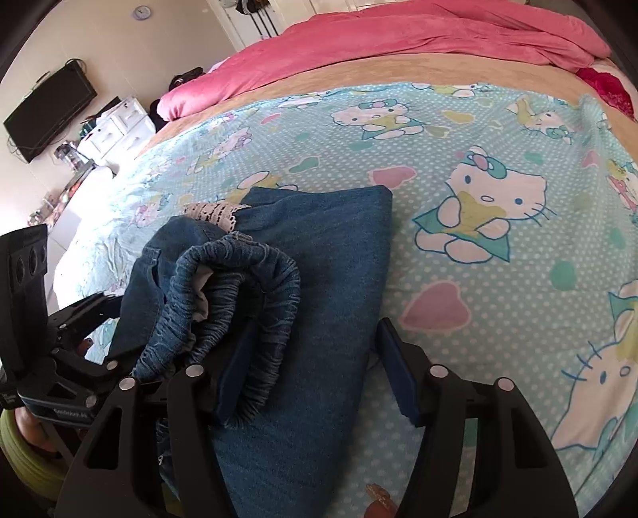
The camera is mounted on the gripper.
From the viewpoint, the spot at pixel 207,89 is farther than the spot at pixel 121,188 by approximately 8.2 centimetres.
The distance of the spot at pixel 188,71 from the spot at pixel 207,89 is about 188.7 centimetres.
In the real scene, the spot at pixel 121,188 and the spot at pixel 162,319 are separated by 72.0 centimetres, point to point.
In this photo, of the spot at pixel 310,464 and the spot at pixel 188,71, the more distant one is the spot at pixel 188,71.
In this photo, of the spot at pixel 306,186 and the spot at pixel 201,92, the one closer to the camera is the spot at pixel 306,186.
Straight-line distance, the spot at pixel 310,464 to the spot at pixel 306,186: 19.8 centimetres.
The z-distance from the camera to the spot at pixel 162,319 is 9.0 centimetres.
